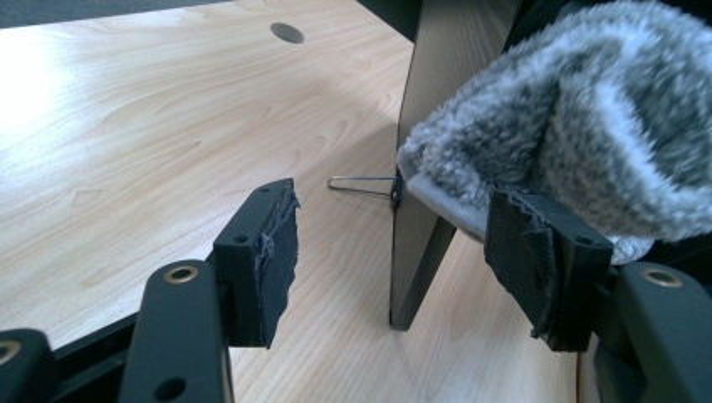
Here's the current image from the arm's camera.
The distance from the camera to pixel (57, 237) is 23.4 cm.
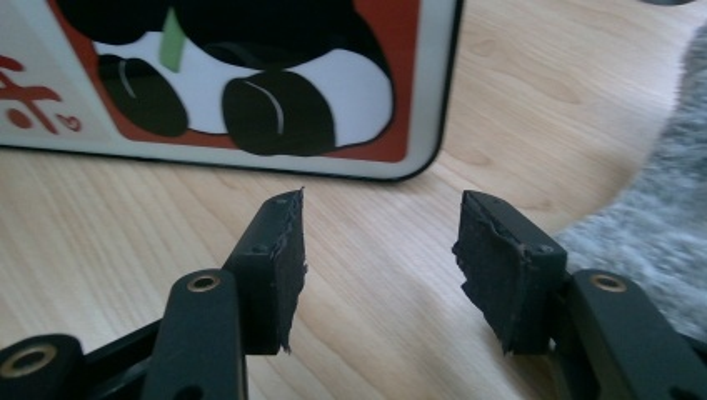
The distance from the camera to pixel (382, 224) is 16.9 cm.
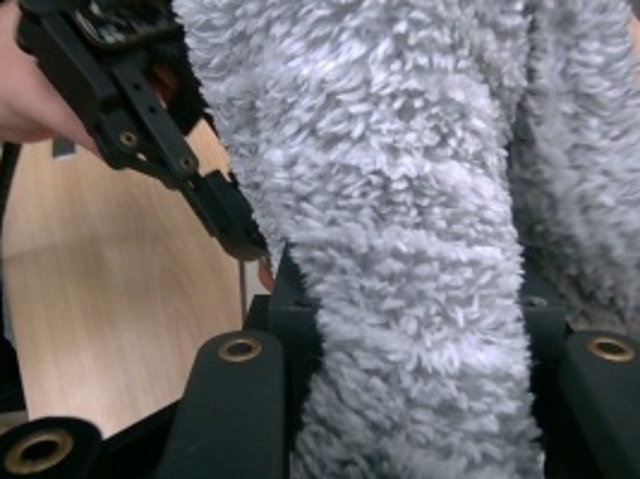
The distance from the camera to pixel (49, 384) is 40.3 cm.
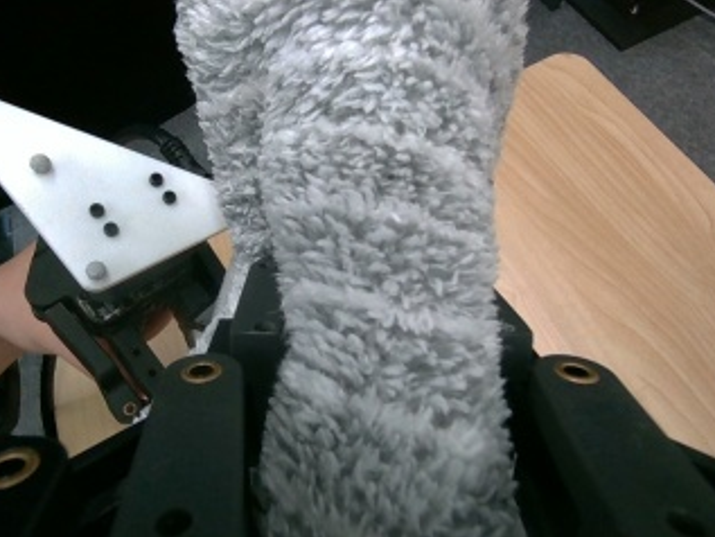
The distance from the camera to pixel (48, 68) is 97.5 cm.
